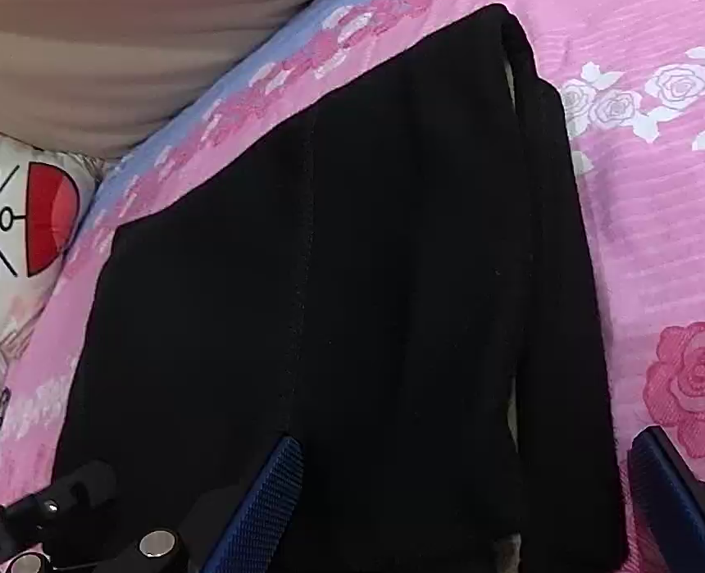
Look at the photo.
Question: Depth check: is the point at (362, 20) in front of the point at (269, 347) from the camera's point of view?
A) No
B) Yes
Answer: A) No

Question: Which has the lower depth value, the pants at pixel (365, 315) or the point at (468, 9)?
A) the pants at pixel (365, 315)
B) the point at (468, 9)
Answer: A) the pants at pixel (365, 315)

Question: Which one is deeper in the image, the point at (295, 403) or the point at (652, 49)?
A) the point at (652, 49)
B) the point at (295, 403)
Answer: A) the point at (652, 49)

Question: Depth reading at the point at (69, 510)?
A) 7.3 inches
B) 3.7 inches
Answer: A) 7.3 inches

